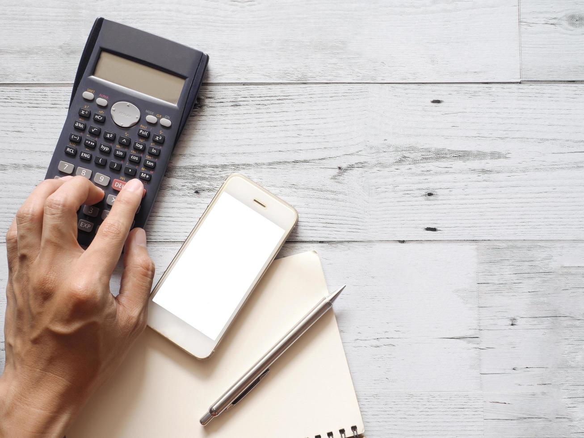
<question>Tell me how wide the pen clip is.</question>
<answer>0.004m</answer>
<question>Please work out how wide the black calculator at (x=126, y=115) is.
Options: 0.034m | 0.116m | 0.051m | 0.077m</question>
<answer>0.077m</answer>
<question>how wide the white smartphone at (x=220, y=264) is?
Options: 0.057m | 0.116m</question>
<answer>0.057m</answer>
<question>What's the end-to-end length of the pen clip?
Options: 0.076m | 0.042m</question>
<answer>0.042m</answer>
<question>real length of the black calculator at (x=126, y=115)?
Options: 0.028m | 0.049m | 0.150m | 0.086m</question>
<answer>0.150m</answer>
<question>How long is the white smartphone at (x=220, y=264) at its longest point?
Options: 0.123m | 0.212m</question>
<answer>0.123m</answer>
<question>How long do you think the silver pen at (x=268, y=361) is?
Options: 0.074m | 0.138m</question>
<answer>0.138m</answer>
